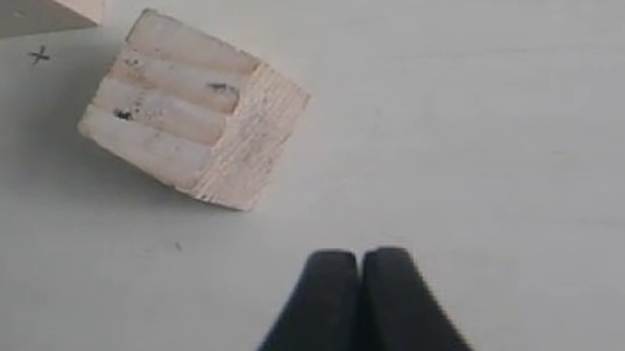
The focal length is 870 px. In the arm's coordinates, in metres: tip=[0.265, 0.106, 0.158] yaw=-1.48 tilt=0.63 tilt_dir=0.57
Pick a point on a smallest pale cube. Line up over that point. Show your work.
Smallest pale cube: at (187, 107)
Spot straight below the gripper: (514, 278)
Error right in the picture ≈ -0.100 m
Error up in the picture ≈ 0.053 m
Picture right, in the arm's axes = (cos(yaw), sin(yaw)) = (cos(-1.48), sin(-1.48)) = (0.091, -0.996)
Picture up, in the arm's axes = (-sin(yaw), cos(yaw)) = (0.996, 0.091)
Move = error right × picture right + error up × picture up = -0.100 × (0.091, -0.996) + 0.053 × (0.996, 0.091) = (0.044, 0.104) m
Goal = tip + move = (0.265, 0.106) + (0.044, 0.104) = (0.309, 0.210) m
Distance to move = √(0.044² + 0.104²) = 0.113 m
Already lined up (within 0.02 m)? 0.113 ≥ 0.02, so no
